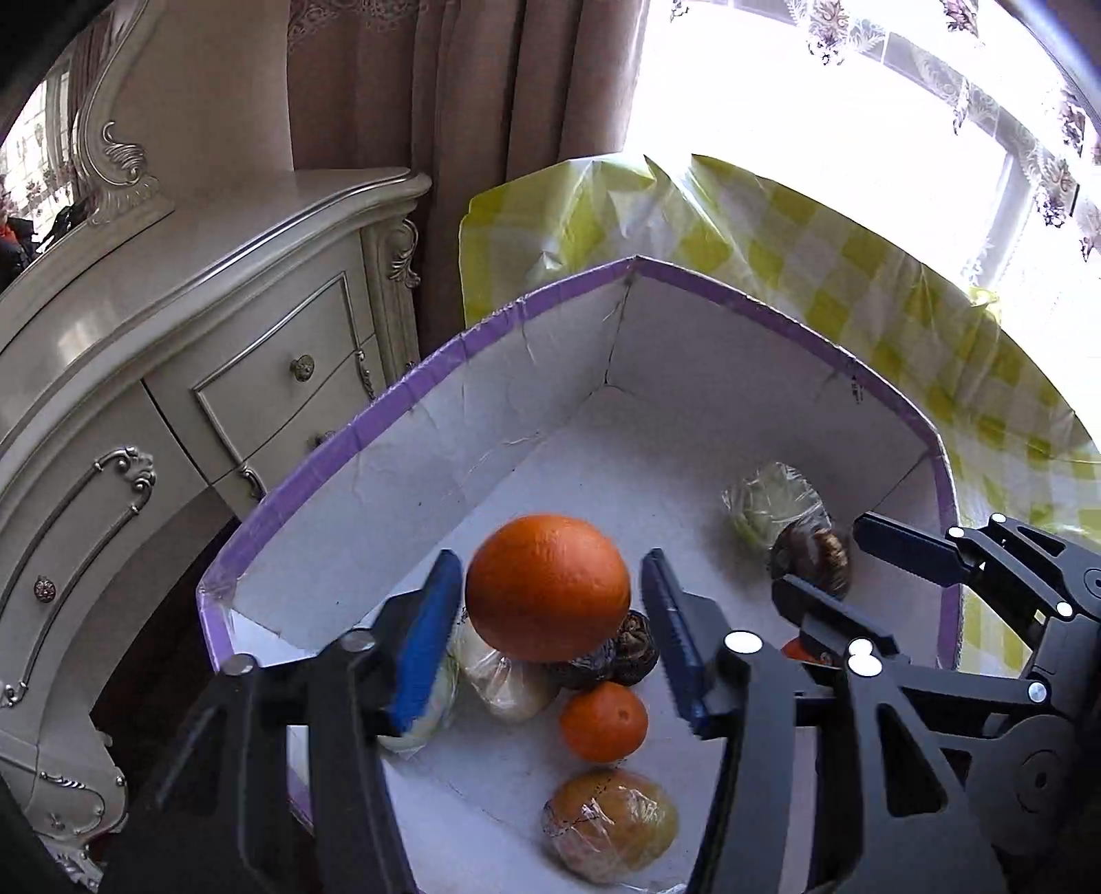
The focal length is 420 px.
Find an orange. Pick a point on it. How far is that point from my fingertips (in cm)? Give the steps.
Where the fingertips would meet: at (552, 567), depth ≈ 13.1 cm
Orange: at (548, 584), depth ≈ 8.8 cm
Ahead = object depth - fingertip depth = 8.8 - 13.1 = -4.3 cm
Right of the fingertips ≈ -0.1 cm
Down from the fingertips ≈ -0.7 cm
Total distance = sqrt(ahead^2 + right^2 + down^2) = sqrt((-4.3)^2 + (-0.1)^2 + (-0.7)^2) = 4.4 cm
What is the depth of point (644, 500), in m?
0.279
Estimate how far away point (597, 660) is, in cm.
17.4
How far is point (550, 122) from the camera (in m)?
0.352
